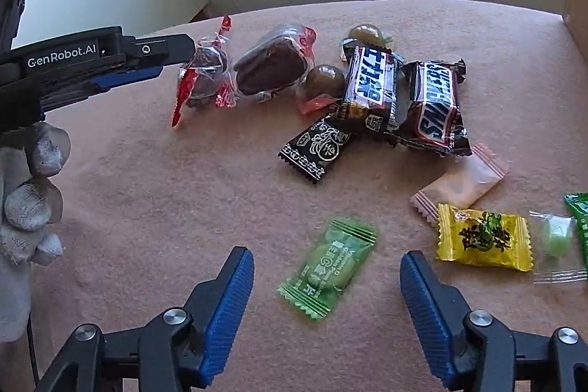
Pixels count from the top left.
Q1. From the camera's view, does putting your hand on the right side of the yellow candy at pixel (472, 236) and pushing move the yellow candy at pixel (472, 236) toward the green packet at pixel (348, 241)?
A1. yes

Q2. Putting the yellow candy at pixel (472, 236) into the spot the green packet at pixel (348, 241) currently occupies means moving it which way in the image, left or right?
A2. left

